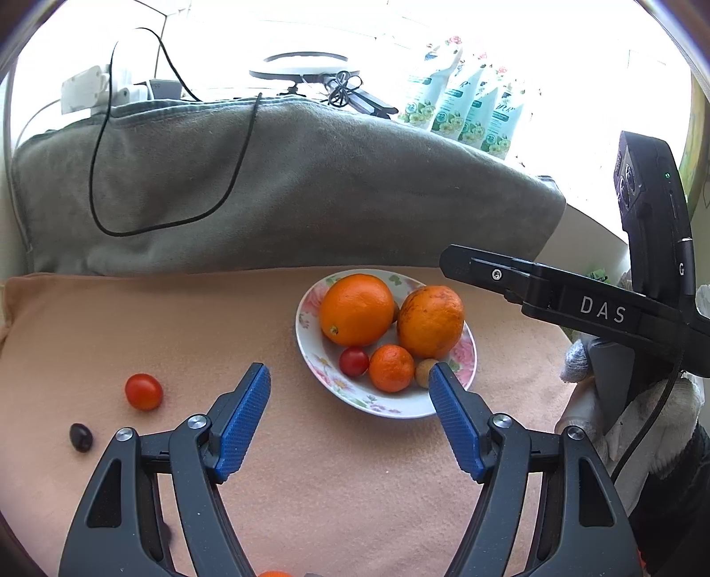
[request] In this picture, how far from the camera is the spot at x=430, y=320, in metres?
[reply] Approximately 0.223m.
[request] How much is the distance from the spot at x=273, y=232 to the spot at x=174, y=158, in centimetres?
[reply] Somewhere around 12.3cm.
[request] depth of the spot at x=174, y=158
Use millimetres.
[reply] Maybe 182mm.
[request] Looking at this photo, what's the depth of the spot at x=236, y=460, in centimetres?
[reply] Maybe 6.8cm.
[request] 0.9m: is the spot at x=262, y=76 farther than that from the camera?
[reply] no
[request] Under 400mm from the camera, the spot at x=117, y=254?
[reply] yes
